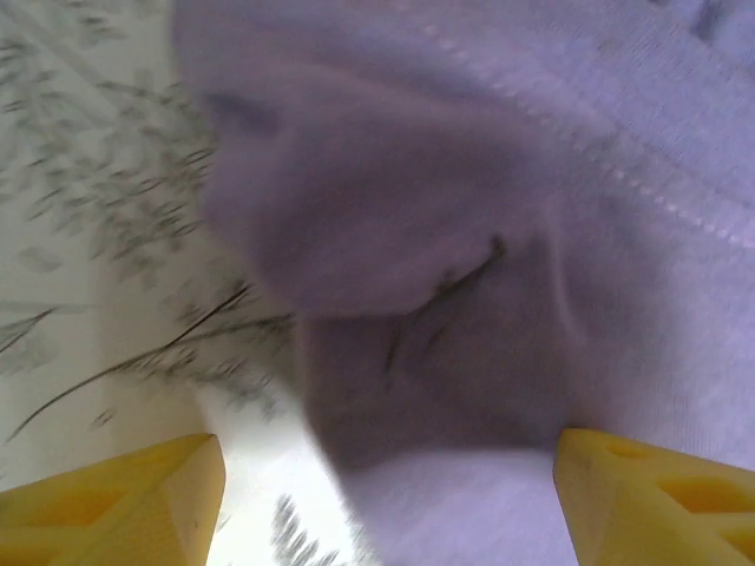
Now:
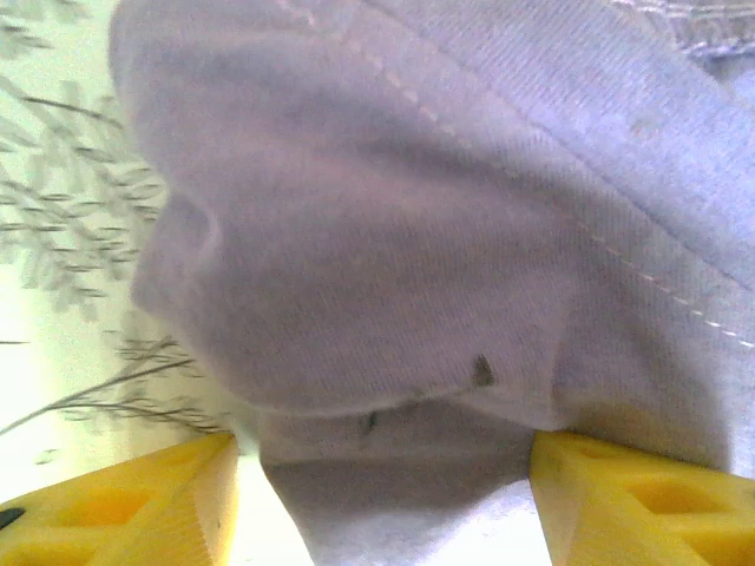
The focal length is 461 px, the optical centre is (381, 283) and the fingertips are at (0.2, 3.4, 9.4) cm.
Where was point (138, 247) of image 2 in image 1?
[195, 219]
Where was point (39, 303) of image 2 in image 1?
[103, 271]
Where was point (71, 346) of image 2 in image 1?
[130, 312]
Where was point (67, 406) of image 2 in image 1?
[124, 370]
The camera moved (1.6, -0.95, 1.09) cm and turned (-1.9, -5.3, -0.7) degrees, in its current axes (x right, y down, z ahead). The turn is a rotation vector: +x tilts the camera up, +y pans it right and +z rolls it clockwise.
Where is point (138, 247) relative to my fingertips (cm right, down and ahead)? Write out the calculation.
In image 1: (195, 219)
Lens distortion: small
With the camera's turn undone = (195, 219) rotated by (1.9, 5.3, 0.7) degrees = (243, 204)
Disparity in x = 243 - 138 = 105 px
Pixels from centre = 243 - 381 = -138 px
Depth = (focal length × move right - pixels from centre × move ahead) / disparity = (461 × 1.6 - (-138) × 1.09) / 105 = (737.6 - (-150.42)) / 105 = 888.02 / 105 = 8.5 cm
Right of the camera = (x - centre x) × depth / focal length = (138 - 381) × 8.5 / 461 = -4.5 cm
Down from the camera = (y - centre y) × depth / focal length = (247 - 283) × 8.5 / 461 = -0.7 cm
Offset = (right, down, depth) - fingertips = (-4.5, -0.7, 8.5) - (0.2, 3.4, 9.4) = (-4.7, -4.1, -0.9) cm
Is that point where the fingertips would close? no
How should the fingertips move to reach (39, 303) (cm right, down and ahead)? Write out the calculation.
In image 1: (103, 271)
Lens distortion: small
With the camera's turn undone = (103, 271) rotated by (1.9, 5.3, 0.7) degrees = (158, 254)
Disparity in x = 158 - 39 = 119 px
Pixels from centre = 158 - 381 = -223 px
Depth = (focal length × move right - pixels from centre × move ahead) / disparity = (461 × 1.6 - (-223) × 1.09) / 119 = (737.6 - (-243.07)) / 119 = 980.67 / 119 = 8.2 cm
Right of the camera = (x - centre x) × depth / focal length = (39 - 381) × 8.2 / 461 = -6.1 cm
Down from the camera = (y - centre y) × depth / focal length = (303 - 283) × 8.2 / 461 = 0.4 cm
Offset = (right, down, depth) - fingertips = (-6.1, 0.4, 8.2) - (0.2, 3.4, 9.4) = (-6.3, -3.0, -1.2) cm
Is that point where the fingertips would close? no
